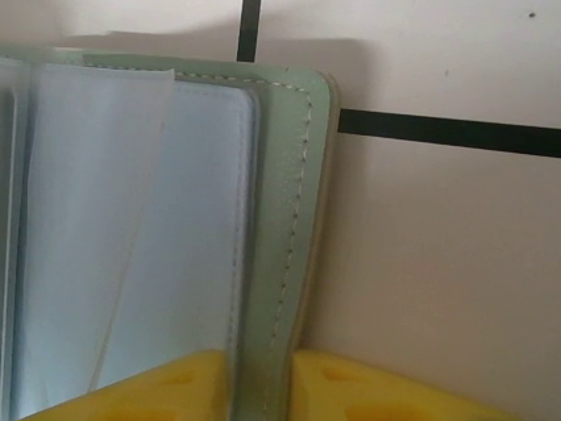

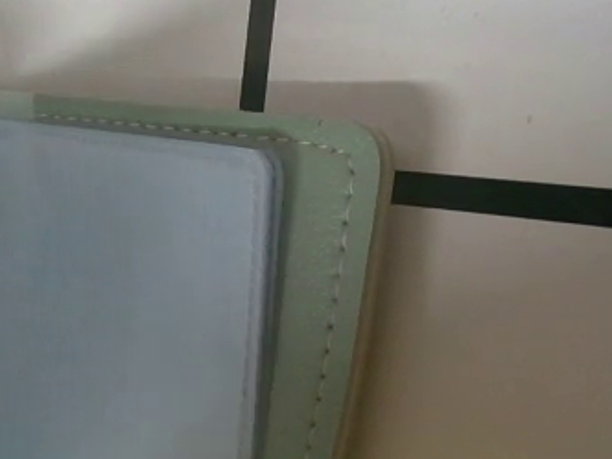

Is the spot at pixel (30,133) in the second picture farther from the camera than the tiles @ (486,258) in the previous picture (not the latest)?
yes

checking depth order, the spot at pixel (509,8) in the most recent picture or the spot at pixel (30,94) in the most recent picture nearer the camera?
spot at pixel (509,8) in the most recent picture

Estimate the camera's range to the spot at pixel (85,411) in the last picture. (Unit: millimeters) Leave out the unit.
102

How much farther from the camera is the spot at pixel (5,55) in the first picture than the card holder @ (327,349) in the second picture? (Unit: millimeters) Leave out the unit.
30

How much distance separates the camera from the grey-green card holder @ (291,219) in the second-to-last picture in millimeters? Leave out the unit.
84

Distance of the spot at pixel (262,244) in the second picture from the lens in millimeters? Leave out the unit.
88

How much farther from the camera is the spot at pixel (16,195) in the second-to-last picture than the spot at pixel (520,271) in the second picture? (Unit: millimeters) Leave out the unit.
31

